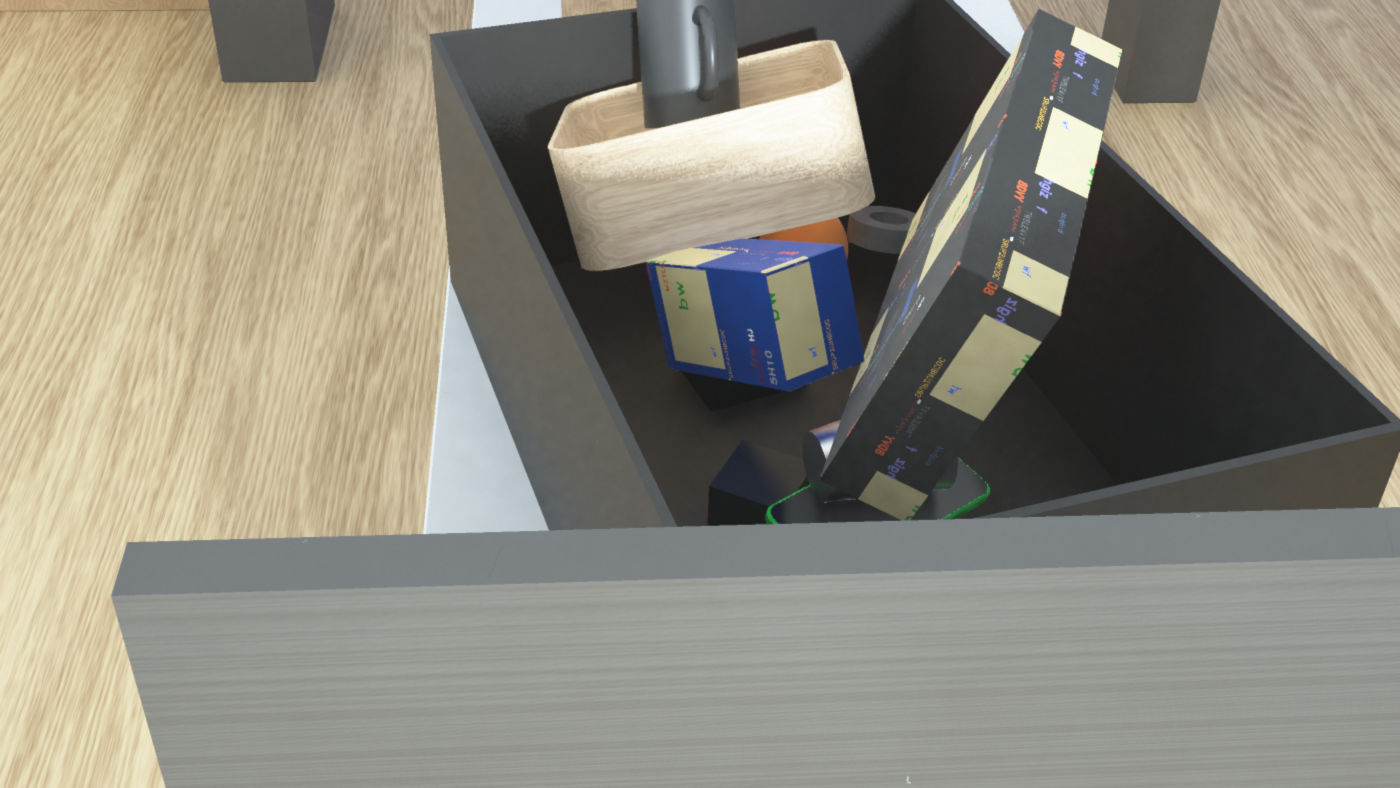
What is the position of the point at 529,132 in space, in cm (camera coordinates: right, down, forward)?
(-13.3, -20.4, 126.0)

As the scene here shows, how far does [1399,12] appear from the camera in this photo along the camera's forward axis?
3389 millimetres

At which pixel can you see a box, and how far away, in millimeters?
[978,270], 813 millimeters

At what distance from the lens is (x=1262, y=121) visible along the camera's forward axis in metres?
3.001

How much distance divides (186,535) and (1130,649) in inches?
70.56

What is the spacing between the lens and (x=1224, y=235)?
2.689 metres

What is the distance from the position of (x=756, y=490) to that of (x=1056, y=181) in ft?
0.955

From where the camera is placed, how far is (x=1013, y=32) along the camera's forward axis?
5.625 feet

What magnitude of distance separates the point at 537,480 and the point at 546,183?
11.65 inches

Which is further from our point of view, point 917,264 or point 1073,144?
point 917,264

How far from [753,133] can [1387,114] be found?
7.795ft

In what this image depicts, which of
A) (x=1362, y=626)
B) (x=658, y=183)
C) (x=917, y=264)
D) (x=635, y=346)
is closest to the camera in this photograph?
(x=1362, y=626)

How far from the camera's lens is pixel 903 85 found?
53.18 inches

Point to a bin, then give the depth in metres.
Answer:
(713, 162), 1.056 metres

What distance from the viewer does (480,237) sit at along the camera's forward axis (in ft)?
3.745

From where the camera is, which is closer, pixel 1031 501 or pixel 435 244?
pixel 1031 501

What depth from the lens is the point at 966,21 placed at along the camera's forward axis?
1.231 meters

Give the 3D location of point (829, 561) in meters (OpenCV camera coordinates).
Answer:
(0.035, 0.045, 0.433)

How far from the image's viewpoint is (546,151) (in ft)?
4.183
